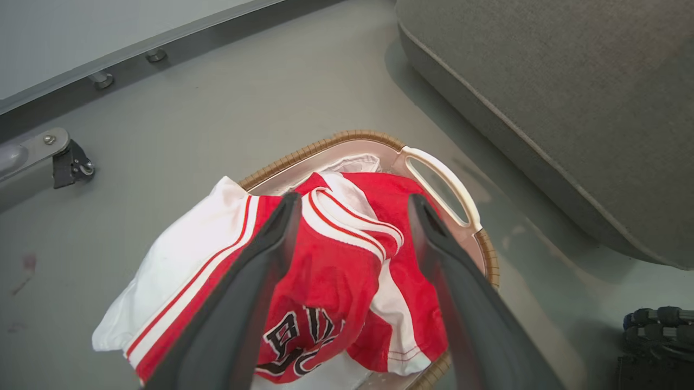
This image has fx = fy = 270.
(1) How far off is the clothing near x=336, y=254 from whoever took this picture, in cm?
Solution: That's 18.1 cm.
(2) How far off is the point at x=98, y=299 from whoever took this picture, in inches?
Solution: Roughly 13.5 in from the viewpoint.
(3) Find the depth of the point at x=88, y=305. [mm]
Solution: 340 mm.
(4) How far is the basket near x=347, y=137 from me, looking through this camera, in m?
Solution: Somewhere near 0.296 m.
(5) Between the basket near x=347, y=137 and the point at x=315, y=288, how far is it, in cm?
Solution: Estimated: 17.5 cm.
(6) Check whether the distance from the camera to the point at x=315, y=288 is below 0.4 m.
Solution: yes
